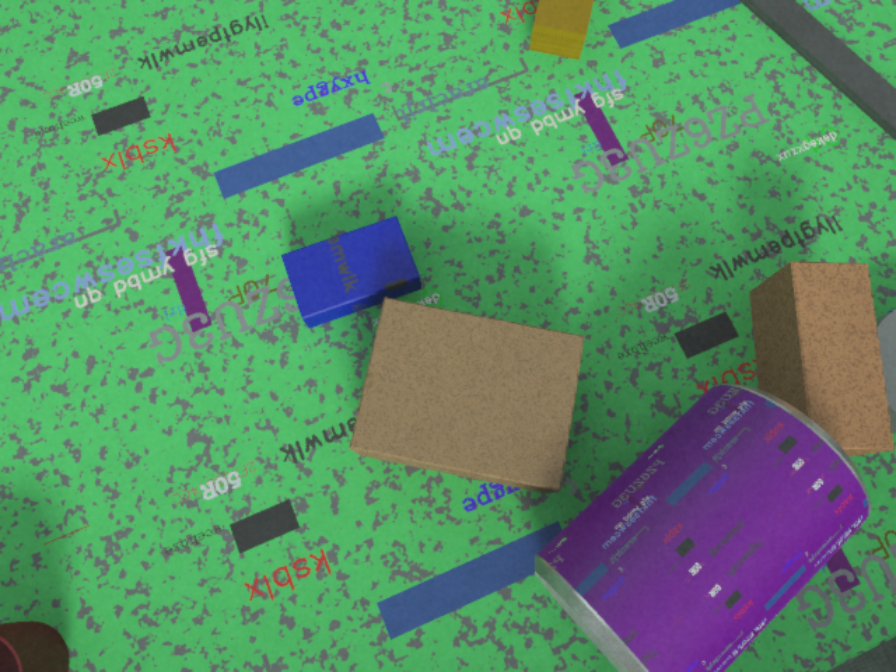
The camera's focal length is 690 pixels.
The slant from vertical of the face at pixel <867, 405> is 90°.
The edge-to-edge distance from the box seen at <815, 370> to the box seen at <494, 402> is 8.8 cm.
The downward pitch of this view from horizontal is 75°.
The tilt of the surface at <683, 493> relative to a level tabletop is 36°.
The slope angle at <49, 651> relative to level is 86°.
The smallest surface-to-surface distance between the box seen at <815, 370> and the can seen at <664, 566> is 0.4 cm.
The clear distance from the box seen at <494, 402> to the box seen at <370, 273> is 1.0 cm.
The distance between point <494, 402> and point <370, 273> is 8.6 cm.
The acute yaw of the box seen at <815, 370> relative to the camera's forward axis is 0°.
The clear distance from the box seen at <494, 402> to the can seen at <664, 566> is 1.1 cm.
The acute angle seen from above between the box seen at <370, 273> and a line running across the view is 20°.
